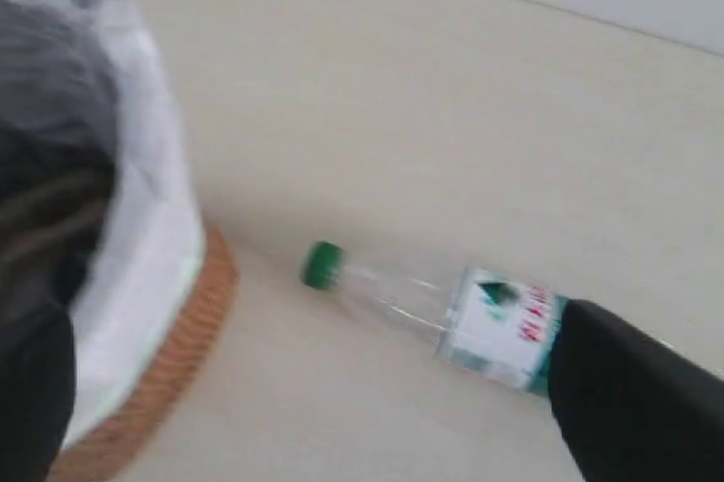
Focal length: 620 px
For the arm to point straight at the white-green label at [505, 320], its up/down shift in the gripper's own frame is 13.3 centimetres down.
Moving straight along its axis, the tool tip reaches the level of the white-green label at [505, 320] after 21.3 centimetres.
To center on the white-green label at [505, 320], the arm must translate right.
